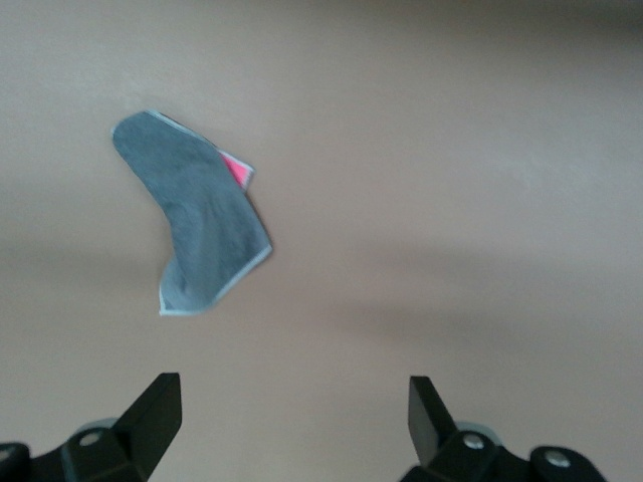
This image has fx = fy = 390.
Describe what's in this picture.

A folded blue-grey cloth with a bit of pink showing lies on a pale surface, with two black gripper fingers at the bottom of the frame.

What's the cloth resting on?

It's lying on a plain, pale beige surface.

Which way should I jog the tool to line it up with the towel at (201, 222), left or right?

Measured against the claw, the towel at (201, 222) lies left.

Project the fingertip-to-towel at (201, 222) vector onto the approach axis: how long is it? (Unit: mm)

The towel at (201, 222) lies ahead of the gripper tips, along the gripper axis, by 290 millimeters.

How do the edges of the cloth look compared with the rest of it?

The edges have a lighter, pale blue trim.

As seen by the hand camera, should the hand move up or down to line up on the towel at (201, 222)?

In the wrist camera image, pointing straight at the towel at (201, 222) requires the gripper to move up.

